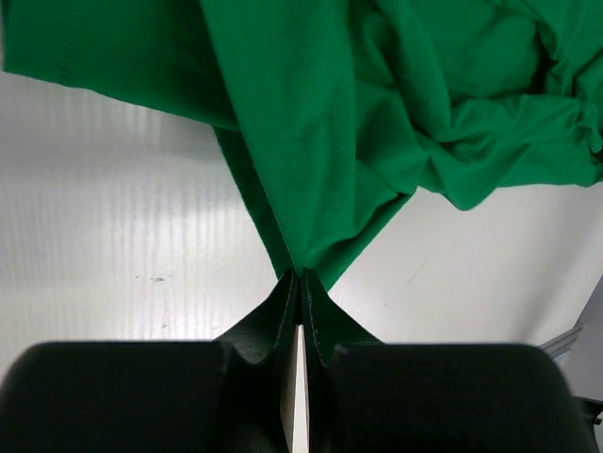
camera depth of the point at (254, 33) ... 0.16 m
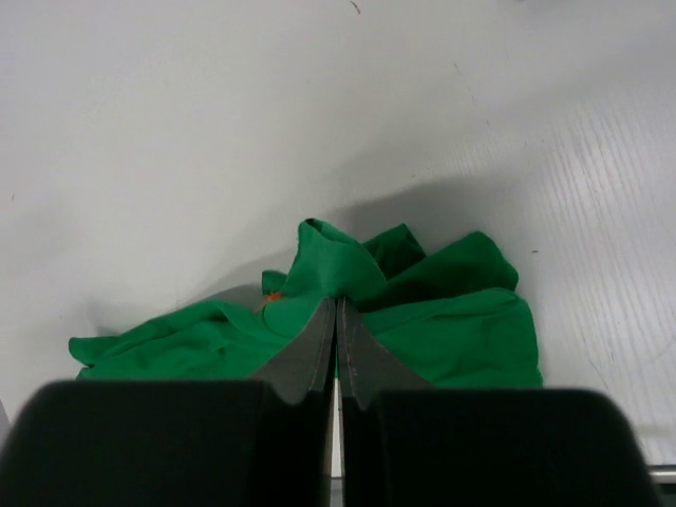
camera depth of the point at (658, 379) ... 0.30 m
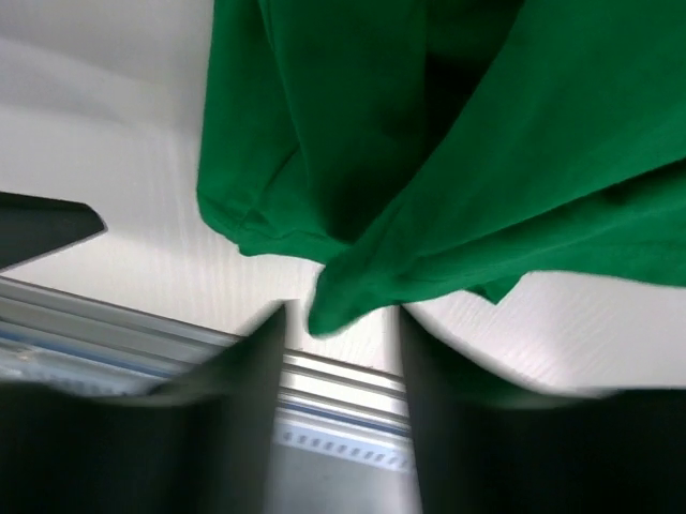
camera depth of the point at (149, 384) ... 0.30 m
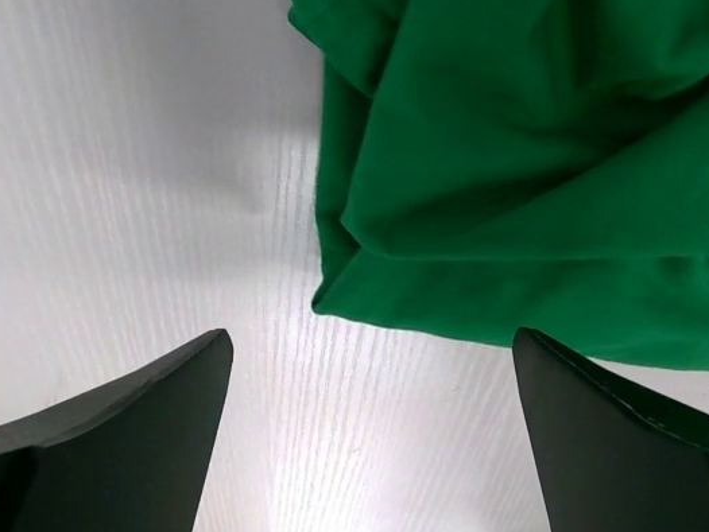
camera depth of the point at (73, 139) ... 0.17 m
